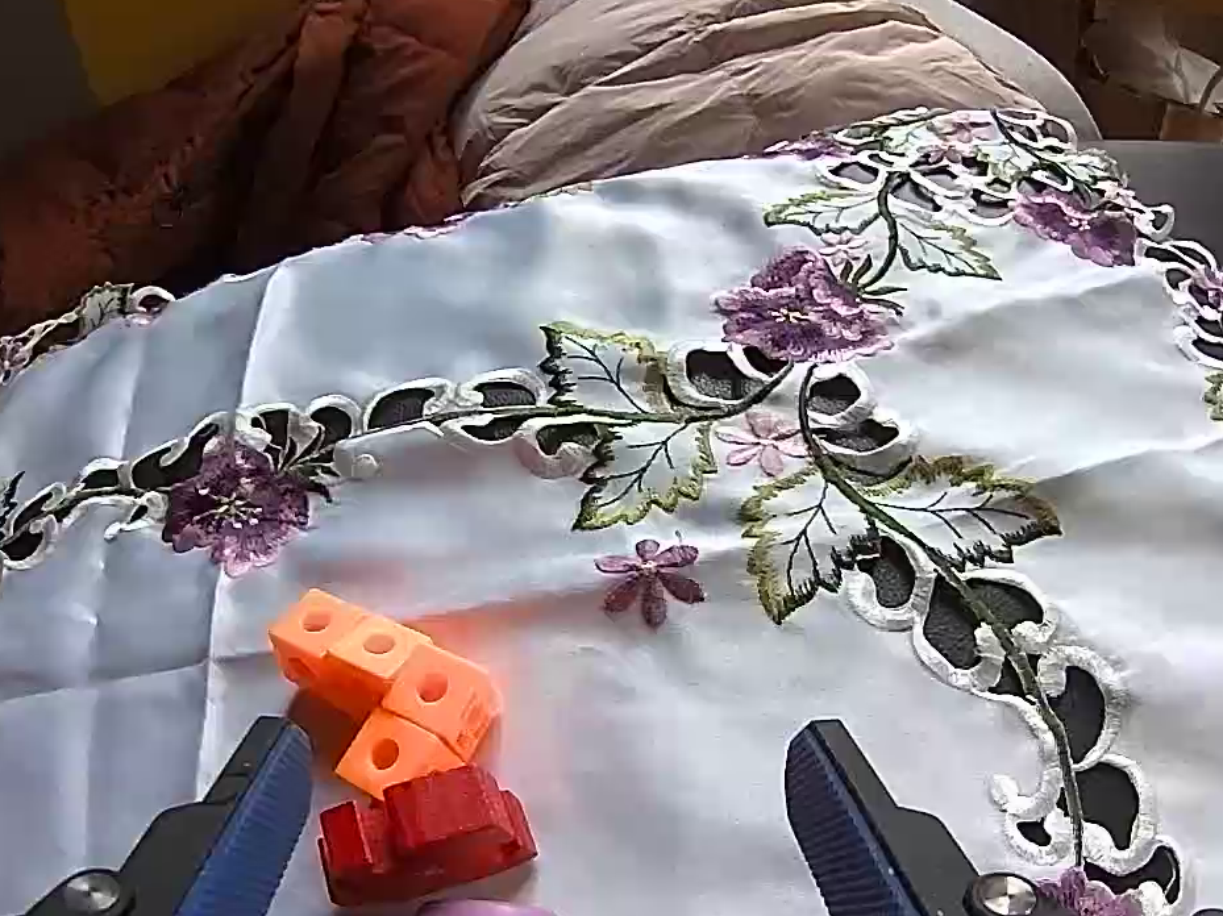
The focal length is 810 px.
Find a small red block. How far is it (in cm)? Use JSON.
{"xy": [437, 831], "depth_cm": 15.6}
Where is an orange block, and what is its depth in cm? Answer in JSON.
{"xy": [445, 694], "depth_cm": 18.7}
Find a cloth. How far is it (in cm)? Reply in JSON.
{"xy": [313, 136], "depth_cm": 51.3}
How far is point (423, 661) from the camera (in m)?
0.19
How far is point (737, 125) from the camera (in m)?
0.41
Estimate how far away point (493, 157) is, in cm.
48.6
